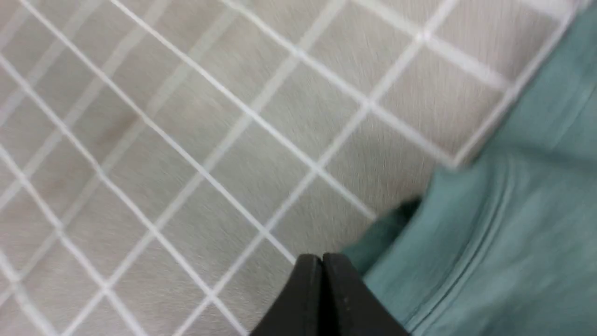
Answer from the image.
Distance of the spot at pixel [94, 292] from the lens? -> Approximately 24.4 centimeters.
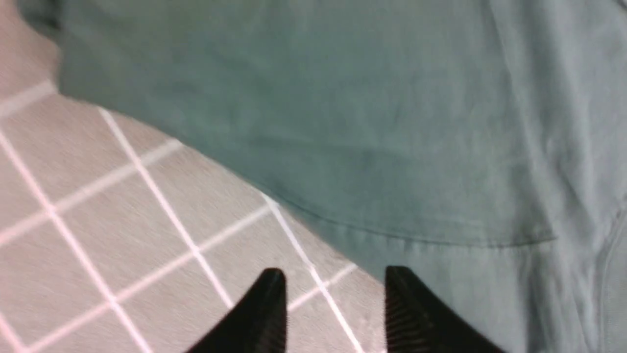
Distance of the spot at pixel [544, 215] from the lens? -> Approximately 25.1 centimeters.
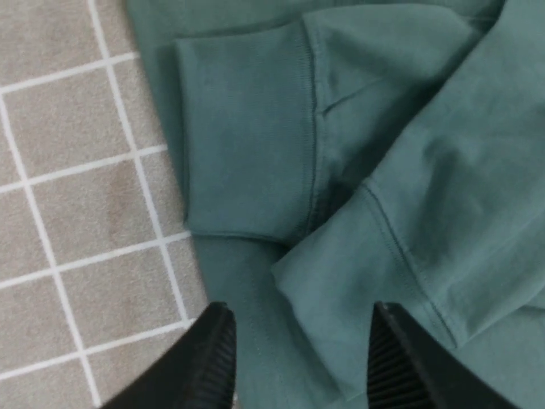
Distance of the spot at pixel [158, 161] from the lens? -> Approximately 23.2 centimeters.
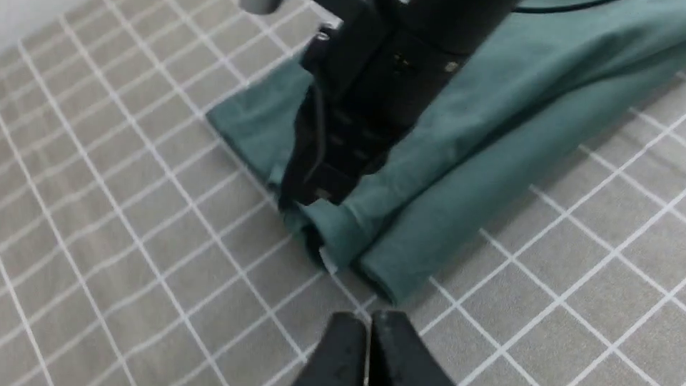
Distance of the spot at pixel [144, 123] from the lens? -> Approximately 56.2 centimeters.
